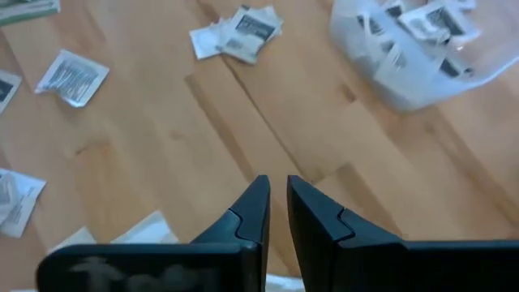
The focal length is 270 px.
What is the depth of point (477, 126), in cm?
24.7
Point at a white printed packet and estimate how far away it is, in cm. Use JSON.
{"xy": [75, 76], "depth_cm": 25.8}
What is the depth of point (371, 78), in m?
0.250
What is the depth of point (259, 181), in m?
0.099
